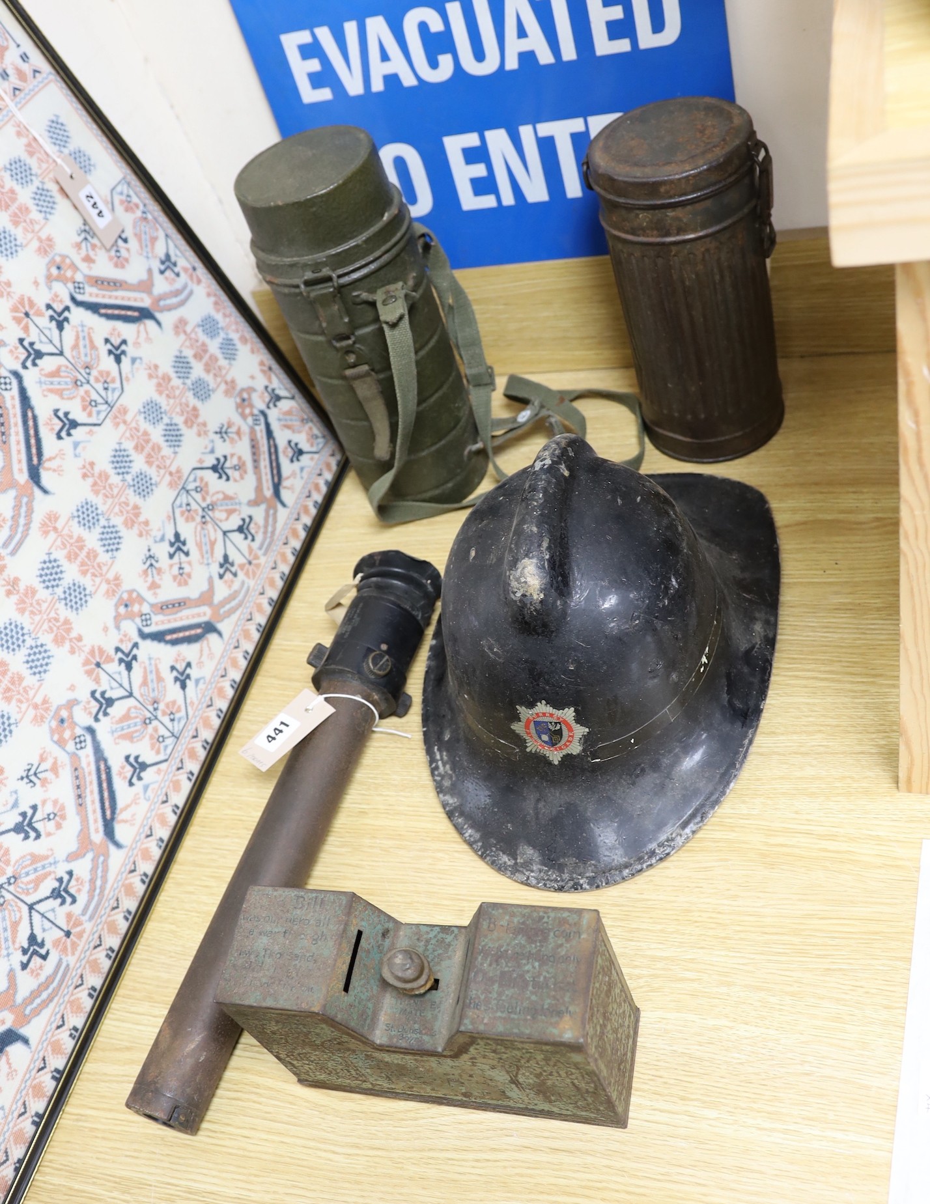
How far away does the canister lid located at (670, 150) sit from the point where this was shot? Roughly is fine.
approx. 42 inches
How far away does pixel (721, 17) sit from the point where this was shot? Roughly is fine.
approx. 44 inches
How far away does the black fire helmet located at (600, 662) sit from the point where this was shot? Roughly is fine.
approx. 38 inches
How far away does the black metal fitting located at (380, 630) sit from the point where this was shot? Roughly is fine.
approx. 45 inches
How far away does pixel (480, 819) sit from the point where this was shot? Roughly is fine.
approx. 42 inches
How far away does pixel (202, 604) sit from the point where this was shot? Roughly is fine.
approx. 47 inches
